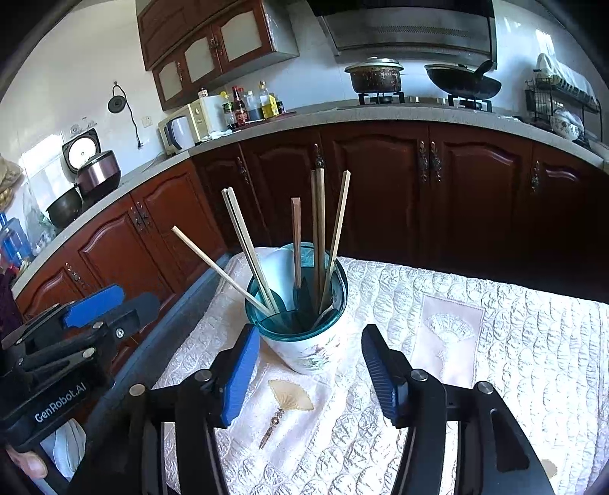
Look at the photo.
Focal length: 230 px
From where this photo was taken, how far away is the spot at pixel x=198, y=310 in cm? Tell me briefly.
About 123.3 centimeters.
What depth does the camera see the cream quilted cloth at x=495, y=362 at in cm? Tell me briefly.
I'd say 23.2 centimeters.
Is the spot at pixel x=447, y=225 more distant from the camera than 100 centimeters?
no
